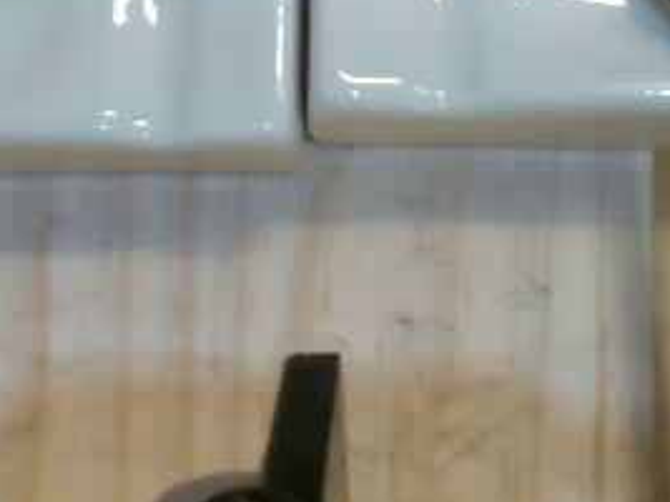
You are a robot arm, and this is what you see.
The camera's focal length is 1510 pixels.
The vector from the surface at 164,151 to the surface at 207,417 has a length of 0.047 m.
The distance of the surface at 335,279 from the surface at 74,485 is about 0.056 m.
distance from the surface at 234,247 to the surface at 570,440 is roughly 0.067 m
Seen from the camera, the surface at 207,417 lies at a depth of 0.264 m.
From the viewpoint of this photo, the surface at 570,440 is 0.260 m away.
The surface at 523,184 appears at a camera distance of 0.265 m.
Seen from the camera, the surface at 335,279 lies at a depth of 0.265 m.
